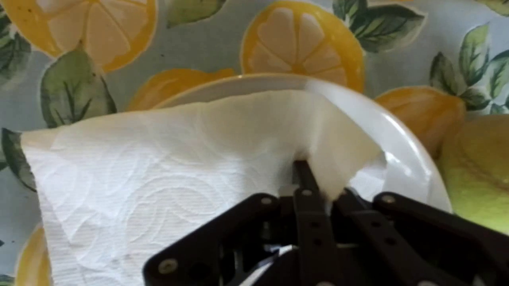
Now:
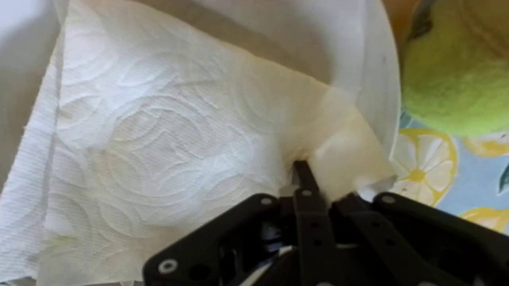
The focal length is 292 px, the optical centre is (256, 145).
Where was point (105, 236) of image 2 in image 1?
out of view
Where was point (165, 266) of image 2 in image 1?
on the gripper
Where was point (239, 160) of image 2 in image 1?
hidden
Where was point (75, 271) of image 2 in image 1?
out of view
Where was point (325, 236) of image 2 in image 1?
on the gripper
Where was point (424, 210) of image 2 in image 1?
on the gripper
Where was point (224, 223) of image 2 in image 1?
on the gripper
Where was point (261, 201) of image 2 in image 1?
on the gripper
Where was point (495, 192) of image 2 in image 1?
out of view
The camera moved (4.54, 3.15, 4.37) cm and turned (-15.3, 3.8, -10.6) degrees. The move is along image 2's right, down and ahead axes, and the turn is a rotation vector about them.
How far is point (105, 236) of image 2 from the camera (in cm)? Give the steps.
In image 1: out of view, so can't triangulate
Depth by eye ≈ 16.3 cm
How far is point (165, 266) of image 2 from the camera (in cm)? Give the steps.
In image 1: it moves with the camera, so can't triangulate
Depth by eye ≈ 8.6 cm
